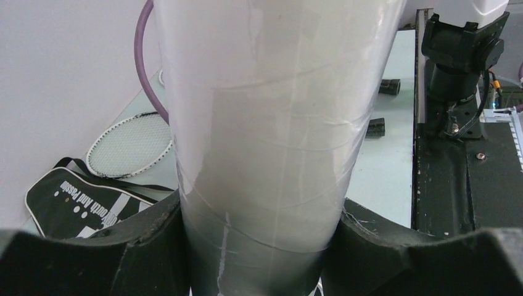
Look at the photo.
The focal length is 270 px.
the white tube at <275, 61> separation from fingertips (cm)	10.3
